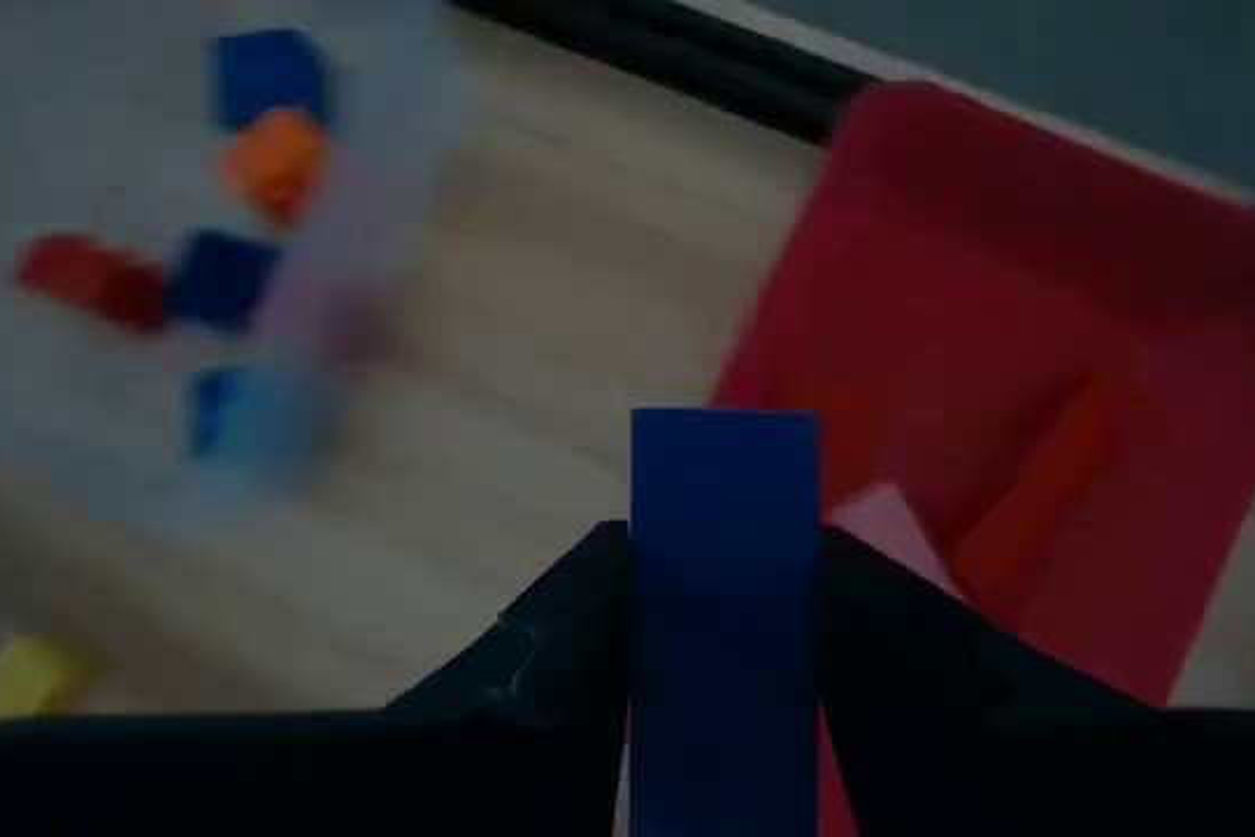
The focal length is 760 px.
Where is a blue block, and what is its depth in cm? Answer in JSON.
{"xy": [270, 68], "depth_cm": 26.0}
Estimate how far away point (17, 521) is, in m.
0.270
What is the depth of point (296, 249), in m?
0.244
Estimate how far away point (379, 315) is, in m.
0.268
